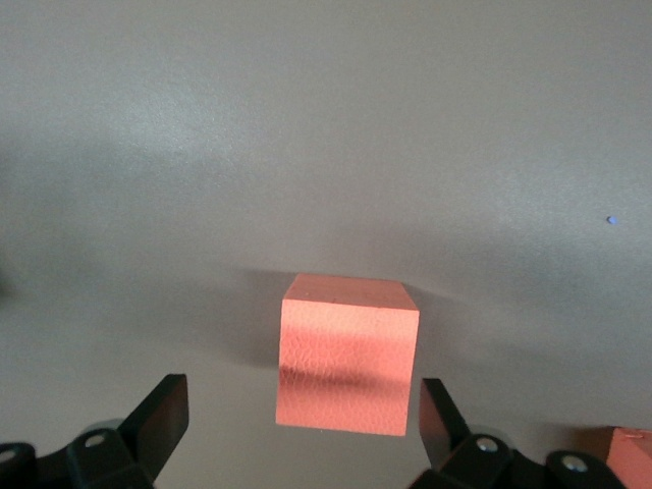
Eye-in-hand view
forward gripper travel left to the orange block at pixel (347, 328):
0.011 metres
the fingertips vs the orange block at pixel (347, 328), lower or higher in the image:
lower
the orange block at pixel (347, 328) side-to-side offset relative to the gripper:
0.018 metres right
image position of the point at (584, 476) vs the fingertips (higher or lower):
lower
